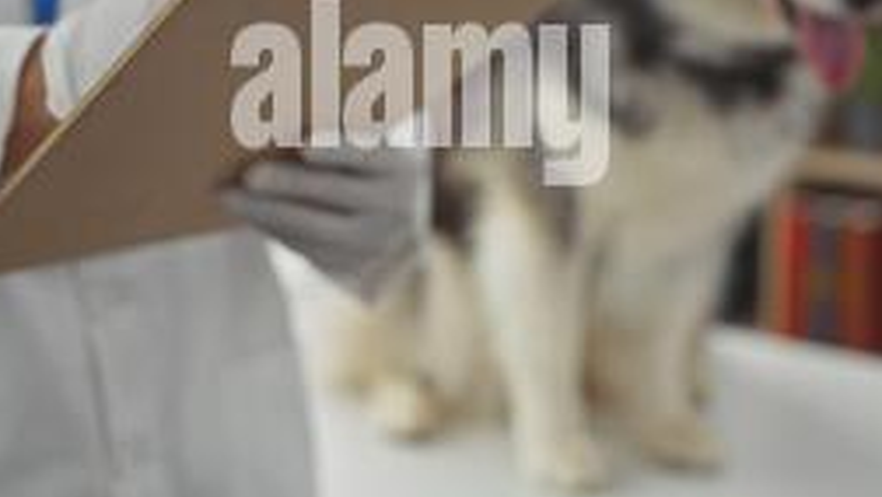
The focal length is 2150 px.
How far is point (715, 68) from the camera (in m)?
1.500
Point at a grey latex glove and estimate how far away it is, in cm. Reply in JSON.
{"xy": [341, 211], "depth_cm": 118.4}
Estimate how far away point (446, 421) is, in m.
1.662
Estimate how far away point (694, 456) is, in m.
1.572
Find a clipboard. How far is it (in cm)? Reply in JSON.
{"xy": [194, 89], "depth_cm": 95.6}
